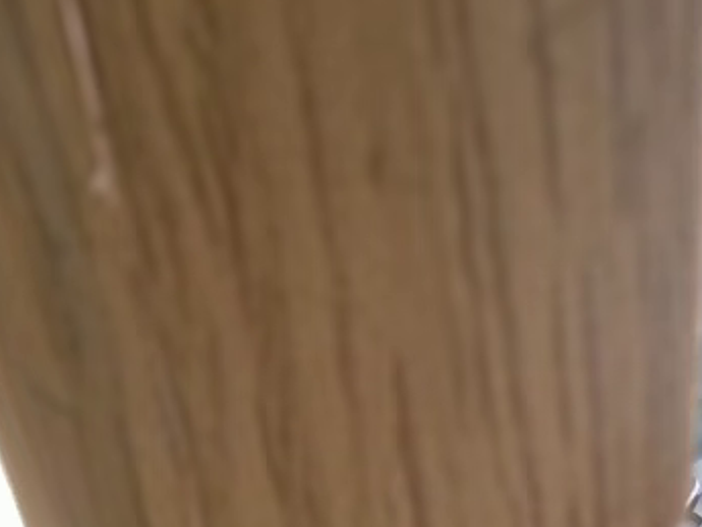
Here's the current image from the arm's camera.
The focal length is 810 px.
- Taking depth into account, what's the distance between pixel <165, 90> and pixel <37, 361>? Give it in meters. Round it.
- 0.02 meters
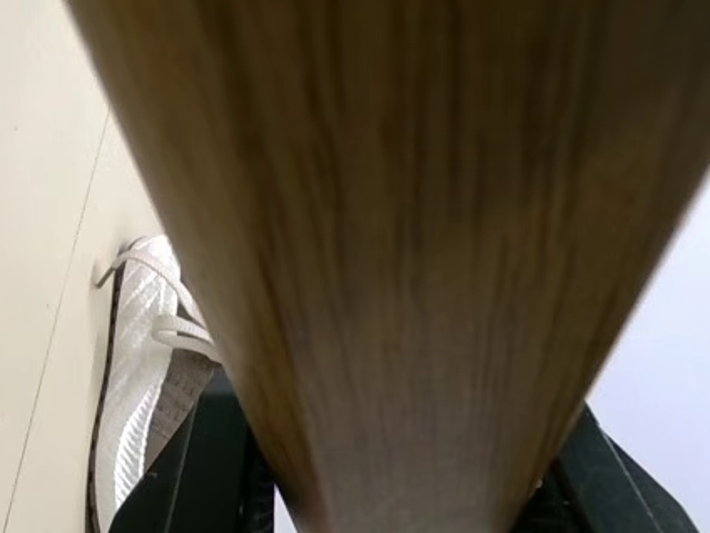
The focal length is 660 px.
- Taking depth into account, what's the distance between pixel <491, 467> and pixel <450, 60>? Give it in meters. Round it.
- 0.04 meters
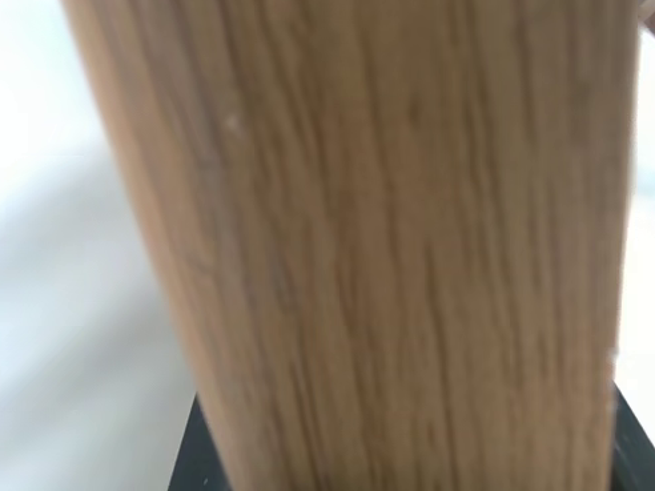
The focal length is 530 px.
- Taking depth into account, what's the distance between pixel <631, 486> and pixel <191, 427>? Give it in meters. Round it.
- 0.06 meters
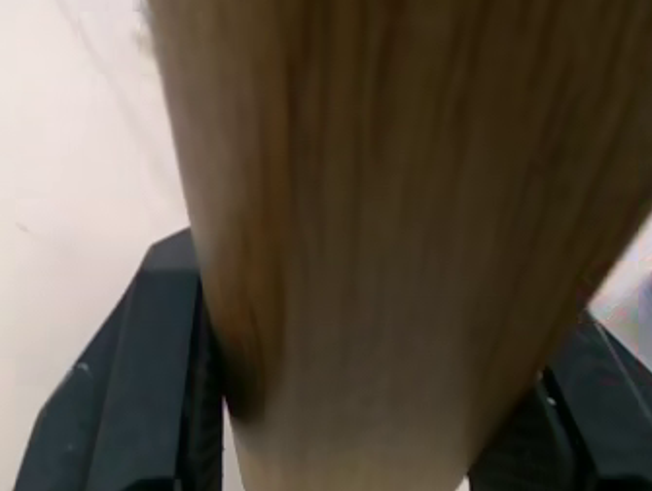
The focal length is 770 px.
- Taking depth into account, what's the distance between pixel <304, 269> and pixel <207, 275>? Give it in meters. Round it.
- 0.01 meters
